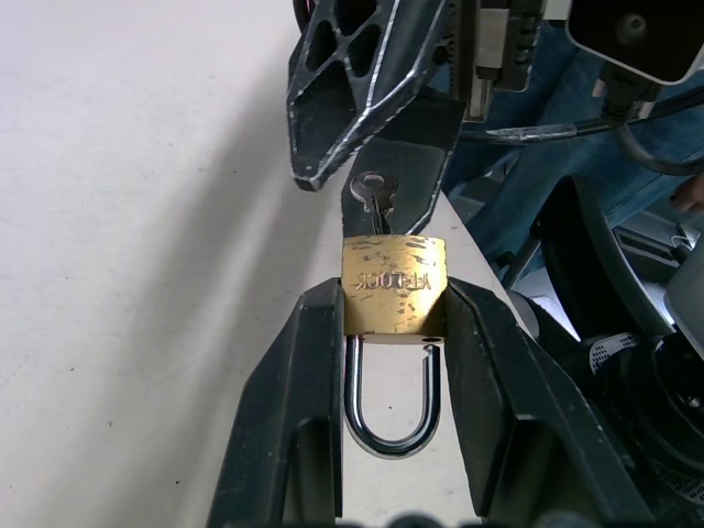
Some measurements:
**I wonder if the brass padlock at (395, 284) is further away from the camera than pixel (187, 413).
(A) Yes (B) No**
(B) No

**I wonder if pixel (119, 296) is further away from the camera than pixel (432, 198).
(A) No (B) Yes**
(B) Yes

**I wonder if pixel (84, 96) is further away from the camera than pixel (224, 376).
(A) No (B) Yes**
(B) Yes

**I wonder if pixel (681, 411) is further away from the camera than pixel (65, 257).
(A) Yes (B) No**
(A) Yes

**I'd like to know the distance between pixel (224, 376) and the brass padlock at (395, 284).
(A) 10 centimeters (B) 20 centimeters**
(A) 10 centimeters

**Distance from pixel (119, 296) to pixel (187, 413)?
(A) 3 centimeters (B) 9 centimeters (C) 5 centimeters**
(C) 5 centimeters

